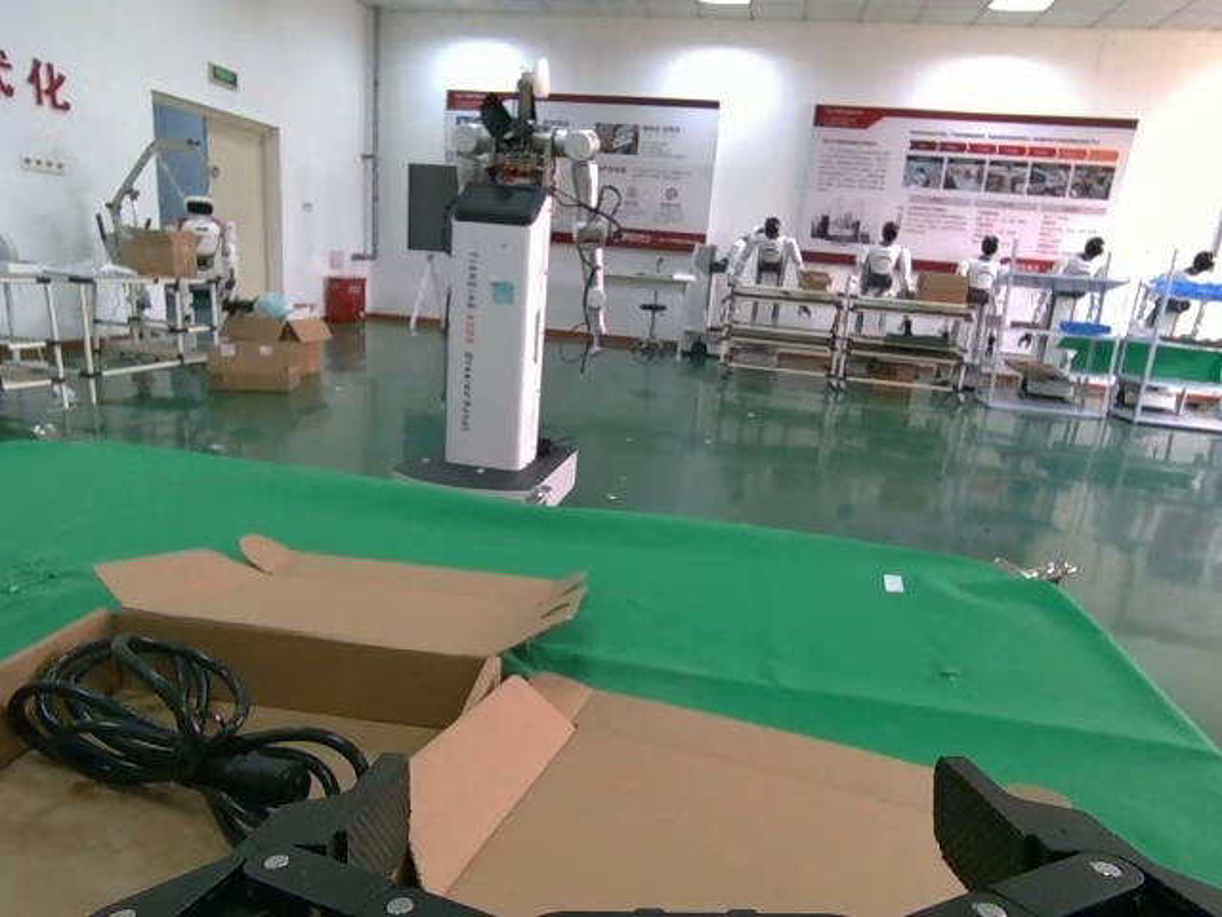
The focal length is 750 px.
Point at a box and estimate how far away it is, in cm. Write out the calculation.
Location: (260, 354)
Endpoints: (209, 353), (321, 353)
Size in pixels = 321 - 209 = 112 px
Physical size ≈ 70.9 cm
Depth = focal length × physical size / size in pixels = 750 × 70.9 / 112 = 474.8 cm
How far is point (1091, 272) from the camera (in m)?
5.623
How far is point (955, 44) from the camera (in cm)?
583.4
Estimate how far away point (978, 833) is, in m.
0.130
